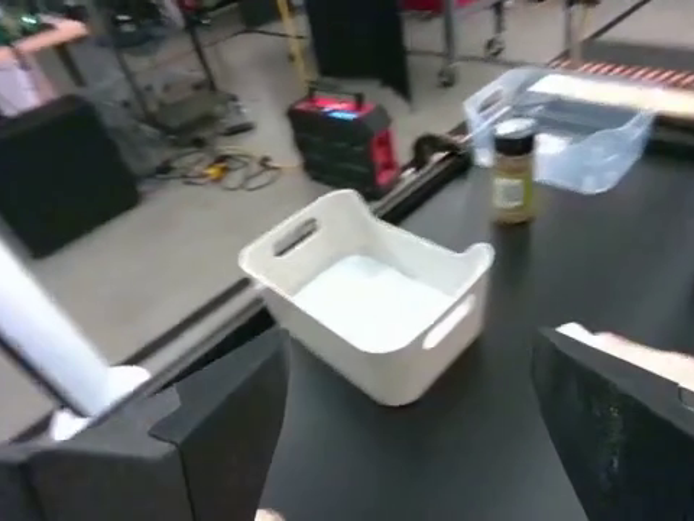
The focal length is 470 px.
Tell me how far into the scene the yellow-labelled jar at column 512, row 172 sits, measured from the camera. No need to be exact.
0.5 m.
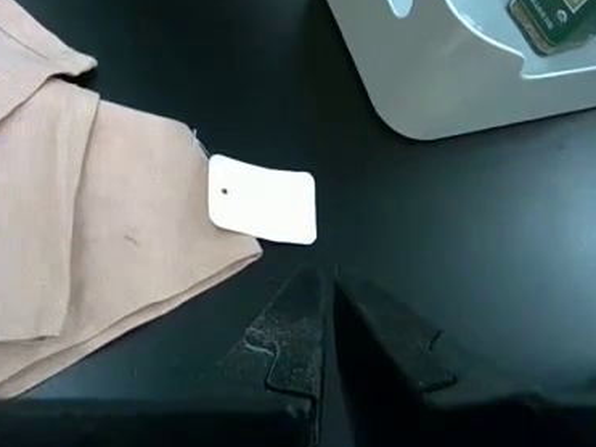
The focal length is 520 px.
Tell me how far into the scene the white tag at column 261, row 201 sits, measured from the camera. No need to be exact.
0.2 m.
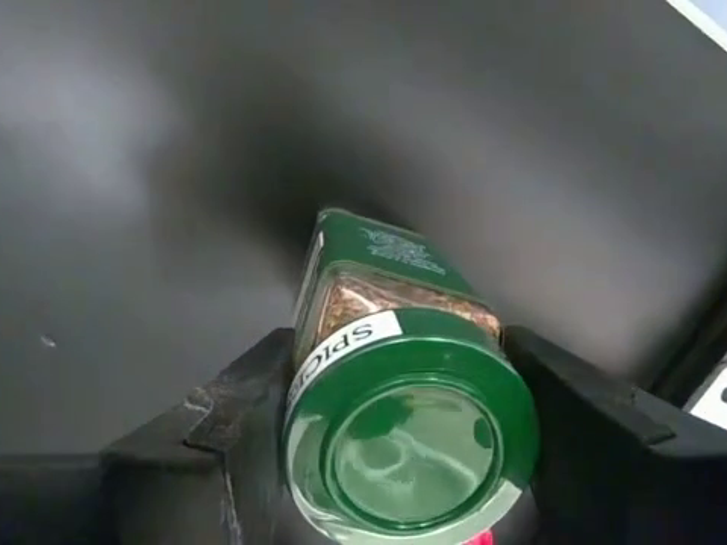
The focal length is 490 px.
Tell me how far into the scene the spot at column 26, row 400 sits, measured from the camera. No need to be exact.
0.2 m.
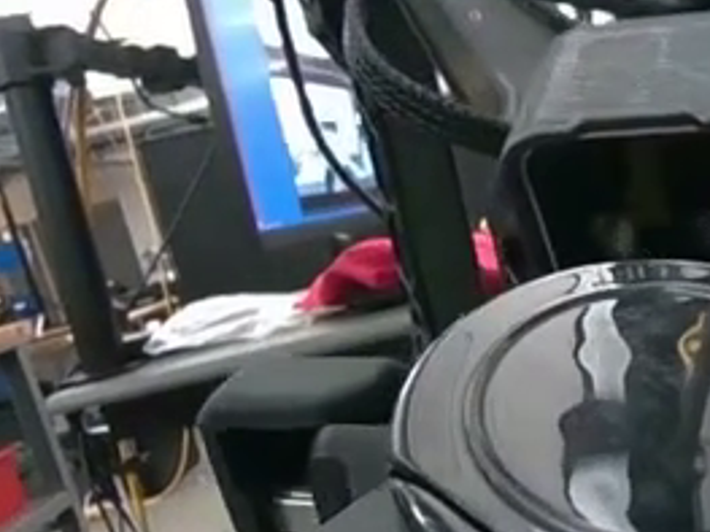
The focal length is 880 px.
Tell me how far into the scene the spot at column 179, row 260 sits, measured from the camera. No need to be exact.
1.2 m.
